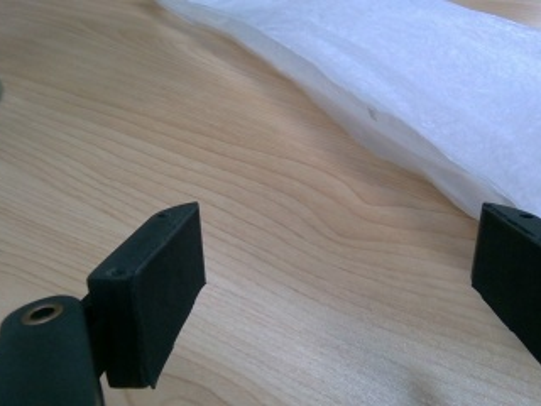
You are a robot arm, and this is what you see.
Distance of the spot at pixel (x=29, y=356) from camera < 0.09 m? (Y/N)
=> Y.
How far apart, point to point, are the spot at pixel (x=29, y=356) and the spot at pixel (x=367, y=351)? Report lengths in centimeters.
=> Around 11 cm.
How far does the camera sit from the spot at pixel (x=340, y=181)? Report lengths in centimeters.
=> Around 19 cm.
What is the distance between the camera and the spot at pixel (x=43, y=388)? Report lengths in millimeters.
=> Around 49 mm.
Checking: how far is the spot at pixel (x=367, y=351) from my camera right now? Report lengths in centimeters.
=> Around 13 cm.
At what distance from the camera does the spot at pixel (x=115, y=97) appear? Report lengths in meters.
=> Around 0.29 m.
